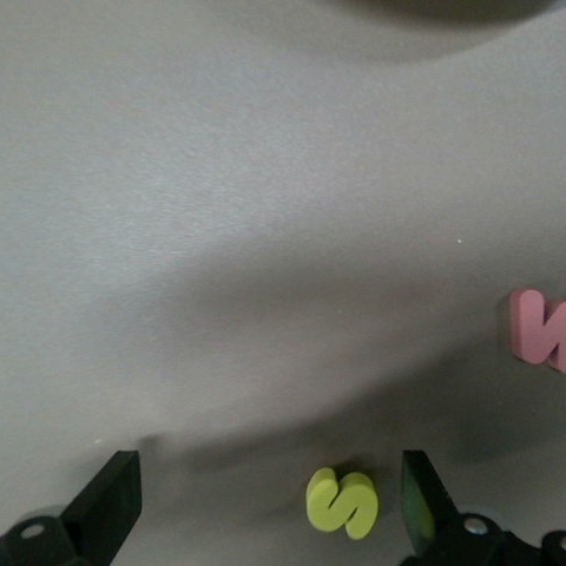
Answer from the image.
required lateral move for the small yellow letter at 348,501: Right.
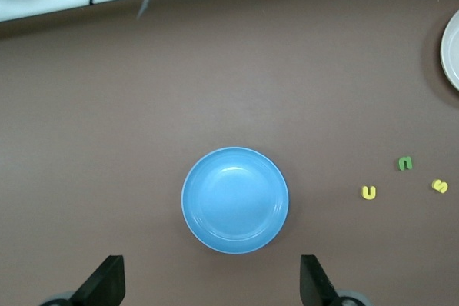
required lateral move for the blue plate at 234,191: Right.
